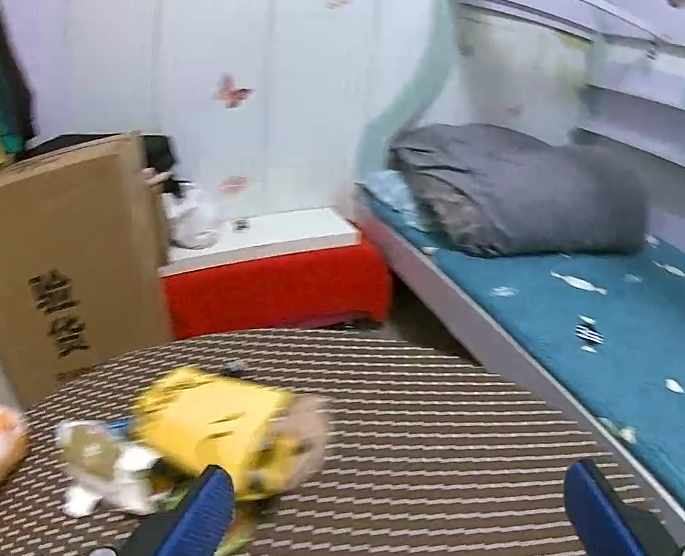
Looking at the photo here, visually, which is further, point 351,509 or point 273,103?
point 273,103

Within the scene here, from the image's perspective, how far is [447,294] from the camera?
3.915ft

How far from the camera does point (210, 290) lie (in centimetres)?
135.5

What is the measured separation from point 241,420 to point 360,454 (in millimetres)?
100

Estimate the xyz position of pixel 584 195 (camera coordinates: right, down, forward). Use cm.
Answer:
(78.0, -30.0, 126.8)

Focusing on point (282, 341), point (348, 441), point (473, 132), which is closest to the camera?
point (348, 441)

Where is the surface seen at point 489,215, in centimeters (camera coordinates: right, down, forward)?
(41.4, -18.7, 119.8)

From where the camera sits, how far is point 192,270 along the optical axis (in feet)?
4.428

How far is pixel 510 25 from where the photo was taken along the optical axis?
1.583 m

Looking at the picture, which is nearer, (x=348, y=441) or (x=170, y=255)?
(x=348, y=441)

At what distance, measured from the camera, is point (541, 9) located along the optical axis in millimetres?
1524

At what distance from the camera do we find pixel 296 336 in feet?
1.363

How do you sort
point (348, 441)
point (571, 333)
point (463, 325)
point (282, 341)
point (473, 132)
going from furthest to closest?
point (473, 132), point (463, 325), point (571, 333), point (282, 341), point (348, 441)

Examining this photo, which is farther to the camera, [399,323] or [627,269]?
[399,323]

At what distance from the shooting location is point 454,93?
1.680 m

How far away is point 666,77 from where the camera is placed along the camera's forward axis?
4.489 feet

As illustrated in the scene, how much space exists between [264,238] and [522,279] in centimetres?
83.6

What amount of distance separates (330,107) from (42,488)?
1.560 m

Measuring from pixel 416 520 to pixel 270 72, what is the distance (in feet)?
5.051

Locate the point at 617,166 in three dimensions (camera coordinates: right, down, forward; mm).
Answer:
(989, -456, 1350)

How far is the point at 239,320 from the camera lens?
1440 mm

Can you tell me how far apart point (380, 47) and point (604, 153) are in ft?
3.069

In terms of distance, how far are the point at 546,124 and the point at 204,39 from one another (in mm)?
1553
